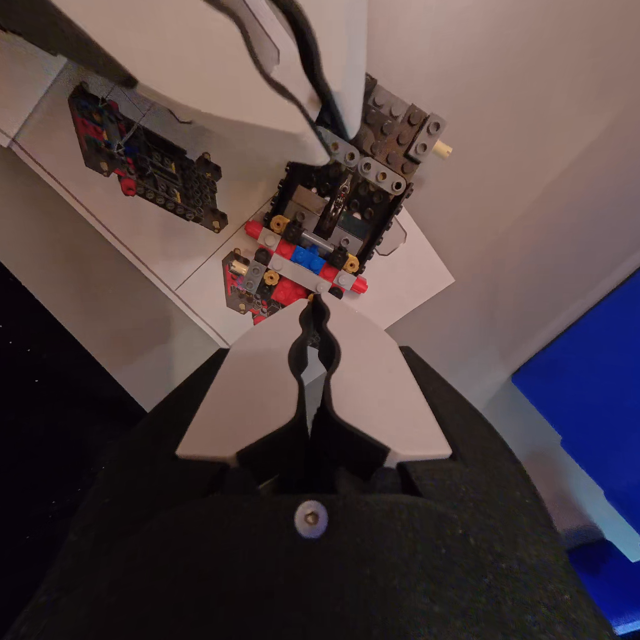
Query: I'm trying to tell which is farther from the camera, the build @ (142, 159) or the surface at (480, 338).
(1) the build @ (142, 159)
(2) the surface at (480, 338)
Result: (2)
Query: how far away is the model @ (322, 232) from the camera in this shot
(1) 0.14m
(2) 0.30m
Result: (1)
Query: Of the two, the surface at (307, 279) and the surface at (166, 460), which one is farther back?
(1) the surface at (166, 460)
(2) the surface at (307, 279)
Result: (2)
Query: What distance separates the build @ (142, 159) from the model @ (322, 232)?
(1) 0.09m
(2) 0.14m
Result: (1)
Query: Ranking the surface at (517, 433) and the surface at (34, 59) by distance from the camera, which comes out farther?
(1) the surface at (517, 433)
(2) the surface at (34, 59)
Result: (1)
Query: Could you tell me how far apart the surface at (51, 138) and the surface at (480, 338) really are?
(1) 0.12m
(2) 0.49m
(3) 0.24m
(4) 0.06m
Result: (3)
